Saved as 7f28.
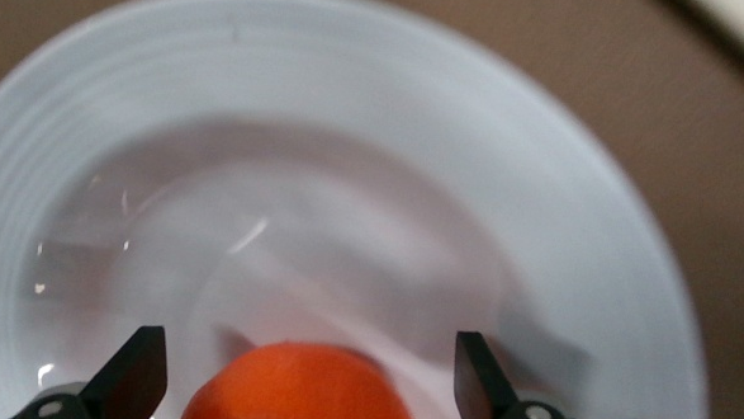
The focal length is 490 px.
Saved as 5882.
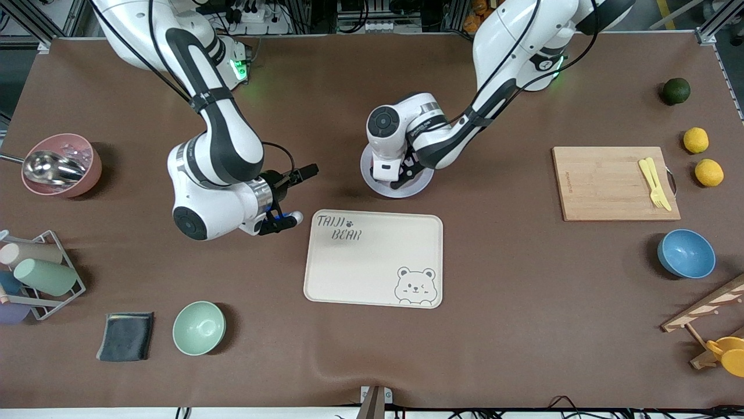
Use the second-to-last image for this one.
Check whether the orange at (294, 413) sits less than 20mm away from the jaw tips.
no

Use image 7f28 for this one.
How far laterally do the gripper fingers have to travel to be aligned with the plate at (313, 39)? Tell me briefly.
Estimate: 4mm to the right.

